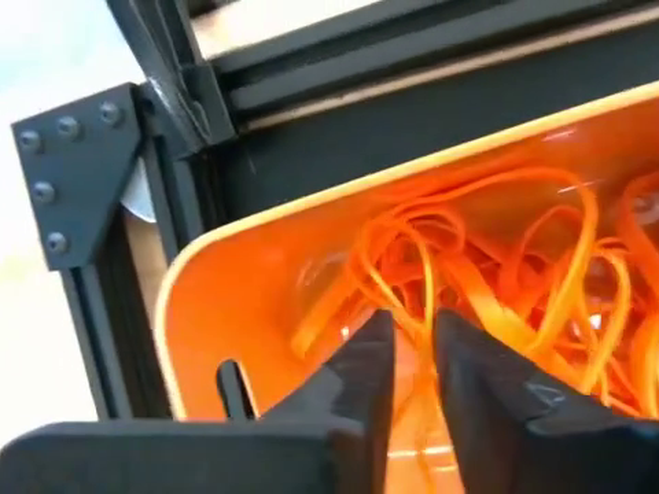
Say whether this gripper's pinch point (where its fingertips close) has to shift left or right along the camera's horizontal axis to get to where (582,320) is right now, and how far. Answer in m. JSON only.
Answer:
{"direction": "right", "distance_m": 0.046}

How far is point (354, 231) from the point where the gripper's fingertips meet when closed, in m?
0.037

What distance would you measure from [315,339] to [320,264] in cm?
2.5

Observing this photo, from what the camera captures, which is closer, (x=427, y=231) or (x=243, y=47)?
(x=427, y=231)

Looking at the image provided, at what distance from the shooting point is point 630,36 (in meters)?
0.119

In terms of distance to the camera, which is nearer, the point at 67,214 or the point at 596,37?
the point at 596,37

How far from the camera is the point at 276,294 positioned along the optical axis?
0.146 metres

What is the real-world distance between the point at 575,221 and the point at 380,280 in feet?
0.191

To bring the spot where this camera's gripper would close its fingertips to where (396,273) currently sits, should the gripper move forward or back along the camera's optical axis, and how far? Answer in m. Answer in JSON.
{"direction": "forward", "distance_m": 0.025}

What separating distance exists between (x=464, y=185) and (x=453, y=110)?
41 millimetres

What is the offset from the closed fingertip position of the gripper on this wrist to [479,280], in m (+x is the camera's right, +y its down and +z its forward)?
(0.020, -0.011, 0.012)

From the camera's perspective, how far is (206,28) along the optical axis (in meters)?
0.165

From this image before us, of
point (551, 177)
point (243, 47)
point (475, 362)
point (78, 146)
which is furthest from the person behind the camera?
point (78, 146)

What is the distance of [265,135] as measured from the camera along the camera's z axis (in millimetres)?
170

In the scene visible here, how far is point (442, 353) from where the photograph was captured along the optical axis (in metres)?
0.091

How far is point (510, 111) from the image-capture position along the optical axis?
0.444 ft

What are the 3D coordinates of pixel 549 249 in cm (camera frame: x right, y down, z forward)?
(6.5, 0.1, 12.4)

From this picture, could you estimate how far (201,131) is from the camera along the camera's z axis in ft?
0.489

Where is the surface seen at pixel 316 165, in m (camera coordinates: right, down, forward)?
(-0.004, -0.030, 0.163)

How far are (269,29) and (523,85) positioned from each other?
0.087m

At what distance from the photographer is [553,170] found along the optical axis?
11.0cm

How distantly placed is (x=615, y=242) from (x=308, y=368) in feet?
0.334

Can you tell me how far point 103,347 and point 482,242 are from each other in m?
0.158

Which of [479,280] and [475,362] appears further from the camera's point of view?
[479,280]

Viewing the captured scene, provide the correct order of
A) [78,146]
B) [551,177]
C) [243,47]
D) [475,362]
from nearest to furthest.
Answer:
[475,362] < [551,177] < [243,47] < [78,146]

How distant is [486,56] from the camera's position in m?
0.133

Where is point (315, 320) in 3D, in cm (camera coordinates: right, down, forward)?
(-0.4, 2.4, 14.6)
